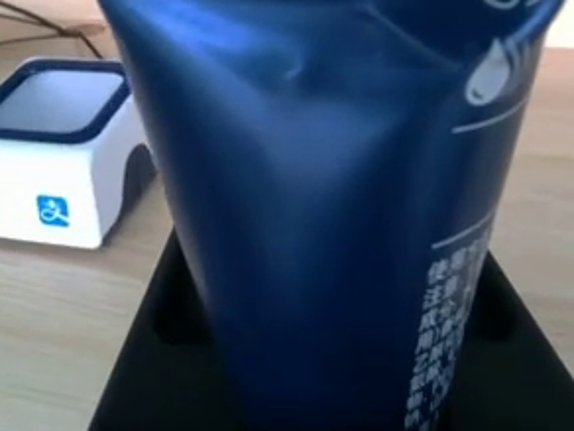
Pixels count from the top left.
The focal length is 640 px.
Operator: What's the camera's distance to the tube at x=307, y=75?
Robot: Around 4.8 cm.
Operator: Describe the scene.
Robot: A dark blue tube with pale printed text and a droplet symbol fills the middle of the view, in front of a black gripper. Behind it to the left is a white box-like device with a dark blue rim and a small blue logo, resting on a light wood-look surface. Thin dark cables are visible in the top left corner.
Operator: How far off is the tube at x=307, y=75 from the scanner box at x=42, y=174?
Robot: Around 29.8 cm.
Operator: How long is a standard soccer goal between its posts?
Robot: A standard soccer goal is 7.32 metres (8 yards) wide between the posts.
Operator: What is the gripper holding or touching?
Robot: A dark blue tube.
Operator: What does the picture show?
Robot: A close-up of a dark blue tube at a black gripper, with a white and blue device on a light wood-look surface behind it.
